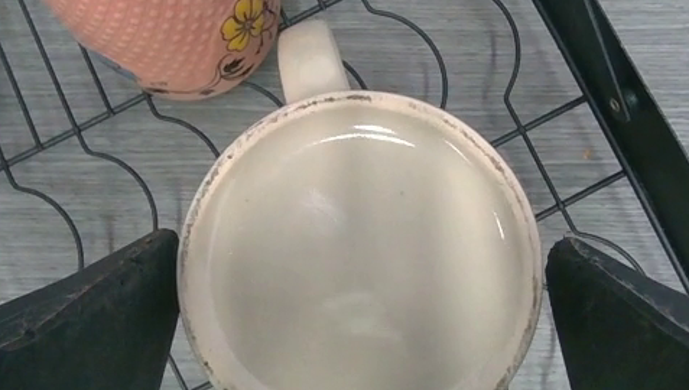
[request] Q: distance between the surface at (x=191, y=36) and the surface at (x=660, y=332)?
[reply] 18.2 cm
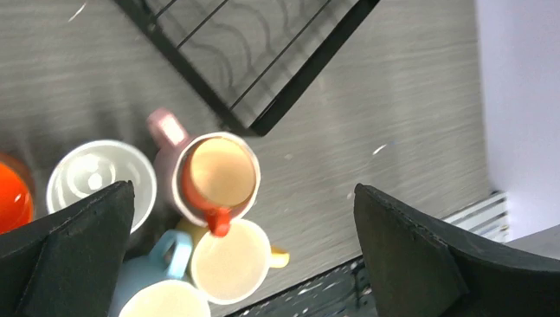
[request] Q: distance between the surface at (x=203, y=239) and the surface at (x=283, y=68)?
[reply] 23.6 cm
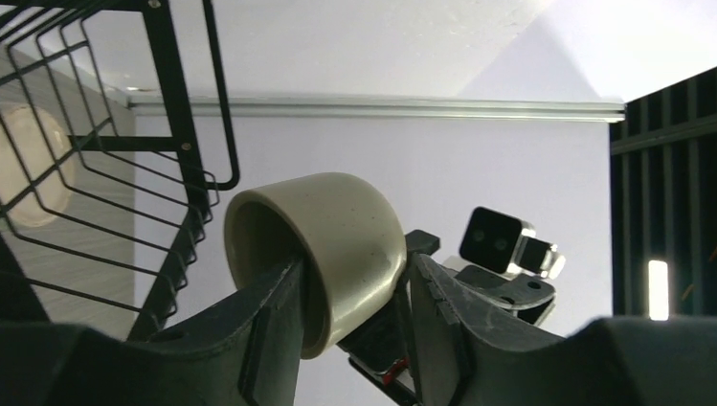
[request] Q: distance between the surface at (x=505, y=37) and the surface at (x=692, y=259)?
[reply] 214.0 cm
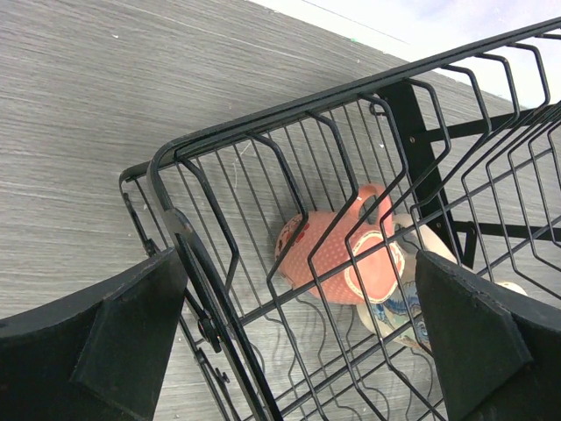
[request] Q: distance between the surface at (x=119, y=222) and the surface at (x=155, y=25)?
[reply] 17.4 cm
